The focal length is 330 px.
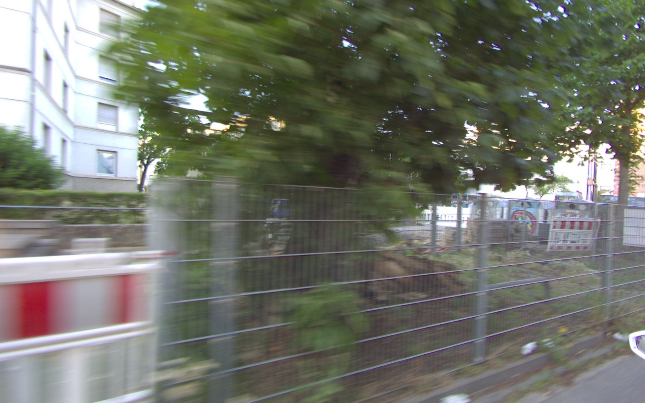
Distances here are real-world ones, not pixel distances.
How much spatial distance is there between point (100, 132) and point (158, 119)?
24558 millimetres

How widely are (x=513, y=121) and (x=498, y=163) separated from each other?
378 millimetres

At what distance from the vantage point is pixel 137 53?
1330 millimetres

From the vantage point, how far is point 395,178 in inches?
86.0

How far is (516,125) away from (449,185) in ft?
2.27

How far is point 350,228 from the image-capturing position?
2.33 metres

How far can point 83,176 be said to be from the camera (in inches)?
845

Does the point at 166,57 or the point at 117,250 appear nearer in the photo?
the point at 166,57

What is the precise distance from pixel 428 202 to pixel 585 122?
7498mm

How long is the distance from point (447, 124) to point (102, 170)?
25.9 m

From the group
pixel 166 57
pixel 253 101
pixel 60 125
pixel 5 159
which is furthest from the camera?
pixel 60 125

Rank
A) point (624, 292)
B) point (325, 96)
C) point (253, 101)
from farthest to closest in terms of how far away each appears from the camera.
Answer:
point (624, 292) → point (325, 96) → point (253, 101)

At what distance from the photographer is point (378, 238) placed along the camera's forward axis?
2.31m

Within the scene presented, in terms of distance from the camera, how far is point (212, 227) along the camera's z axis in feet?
6.31

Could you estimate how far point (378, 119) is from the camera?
265cm

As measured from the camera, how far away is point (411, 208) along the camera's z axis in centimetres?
223

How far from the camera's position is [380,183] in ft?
7.39

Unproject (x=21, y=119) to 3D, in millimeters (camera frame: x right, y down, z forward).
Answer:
(-10725, -2876, 11701)

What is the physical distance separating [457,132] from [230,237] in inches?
72.0

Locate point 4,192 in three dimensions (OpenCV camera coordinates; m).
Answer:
(-6.36, -0.21, 6.58)

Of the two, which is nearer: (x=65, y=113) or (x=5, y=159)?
(x=5, y=159)

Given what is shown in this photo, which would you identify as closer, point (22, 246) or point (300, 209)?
point (300, 209)

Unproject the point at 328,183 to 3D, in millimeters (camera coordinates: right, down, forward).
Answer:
(30, -182, 3003)
